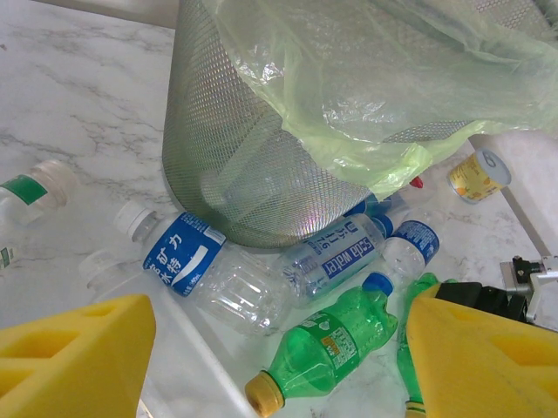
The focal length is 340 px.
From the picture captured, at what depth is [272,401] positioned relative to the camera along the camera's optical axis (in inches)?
10.36

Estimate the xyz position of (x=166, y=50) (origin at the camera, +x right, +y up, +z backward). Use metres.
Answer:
(-0.156, 0.218, -0.472)

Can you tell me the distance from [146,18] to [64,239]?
1.185 ft

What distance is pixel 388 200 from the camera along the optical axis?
48.3 cm

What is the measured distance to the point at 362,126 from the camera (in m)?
0.15

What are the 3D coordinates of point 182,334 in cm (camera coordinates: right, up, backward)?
(-8.3, -11.1, -29.5)

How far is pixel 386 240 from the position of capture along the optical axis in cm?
40.4

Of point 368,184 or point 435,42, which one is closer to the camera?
point 435,42

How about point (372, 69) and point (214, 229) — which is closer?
point (372, 69)

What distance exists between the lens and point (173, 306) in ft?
0.89

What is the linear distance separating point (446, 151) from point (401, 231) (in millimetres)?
205

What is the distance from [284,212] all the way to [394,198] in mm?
278

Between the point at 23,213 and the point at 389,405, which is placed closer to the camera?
the point at 23,213

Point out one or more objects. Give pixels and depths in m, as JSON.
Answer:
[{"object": "green liner", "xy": [366, 96], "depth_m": 0.139}, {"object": "yellow cap", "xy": [265, 394], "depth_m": 0.263}, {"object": "green-labelled bottle", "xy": [30, 187], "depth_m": 0.269}, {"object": "short yellow can", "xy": [478, 174], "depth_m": 0.548}, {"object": "blue label", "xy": [196, 265], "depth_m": 0.275}]

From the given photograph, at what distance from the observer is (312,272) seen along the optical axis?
32.2 cm

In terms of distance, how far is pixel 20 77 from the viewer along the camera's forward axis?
36.1cm

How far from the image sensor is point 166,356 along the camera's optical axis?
283 mm

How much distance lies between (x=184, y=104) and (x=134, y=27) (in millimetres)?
299
